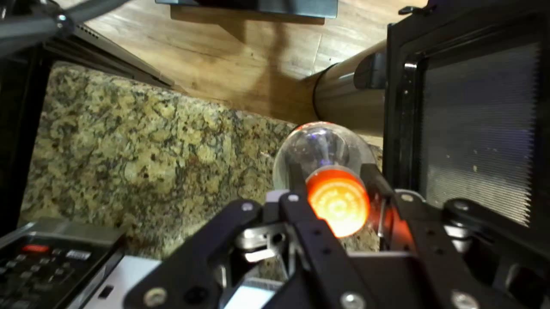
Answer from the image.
Pixel (320, 221) sits 10.4 cm from the camera.
A straight line from pixel (320, 221) to the red plastic cap at pixel (339, 205) would be 4.9 cm long.
The distance between the camera and the red plastic cap at pixel (339, 205) comes out to 15.0 cm.
The z-distance from the camera to pixel (420, 265) is 8.7 cm.
